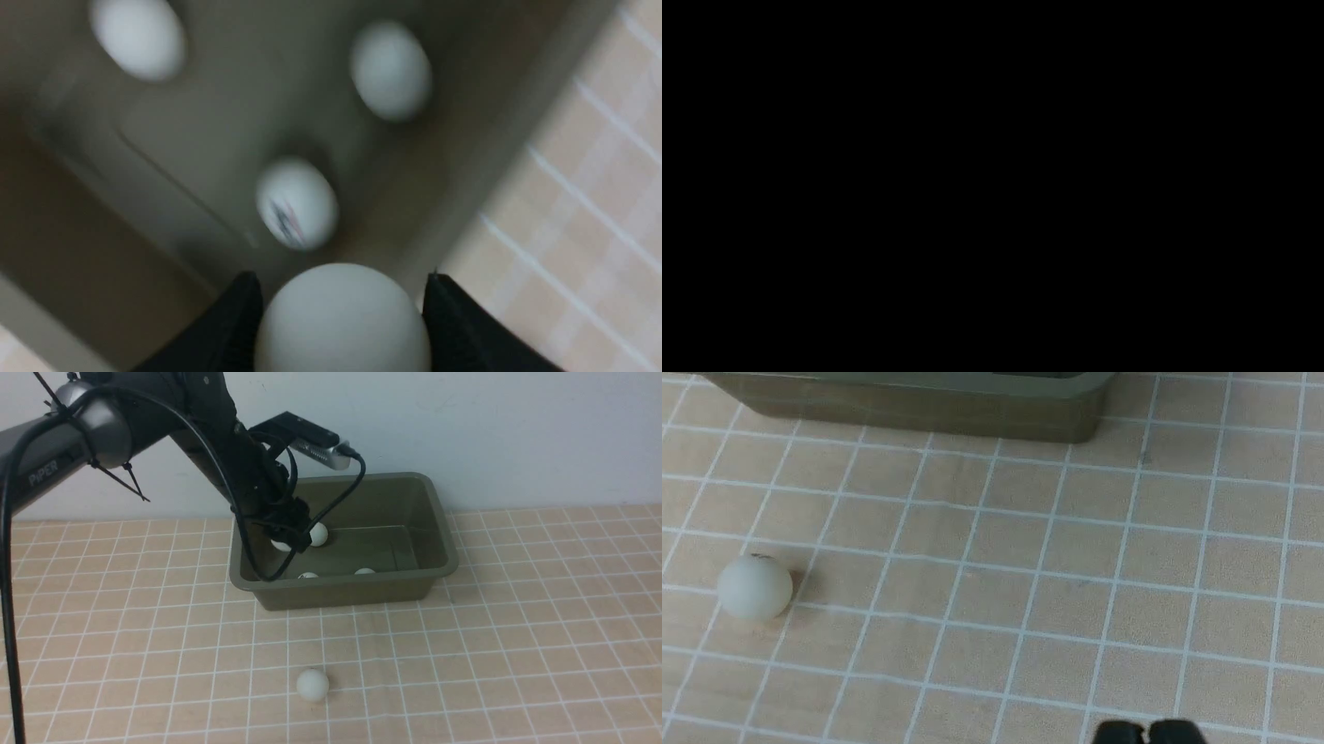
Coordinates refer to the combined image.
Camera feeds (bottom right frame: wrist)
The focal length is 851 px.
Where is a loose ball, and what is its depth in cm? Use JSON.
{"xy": [755, 587], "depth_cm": 49.4}
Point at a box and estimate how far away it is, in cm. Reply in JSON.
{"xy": [901, 387], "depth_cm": 47.8}
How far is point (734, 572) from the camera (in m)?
0.495
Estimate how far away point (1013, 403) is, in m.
0.499
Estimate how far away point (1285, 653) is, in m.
0.472
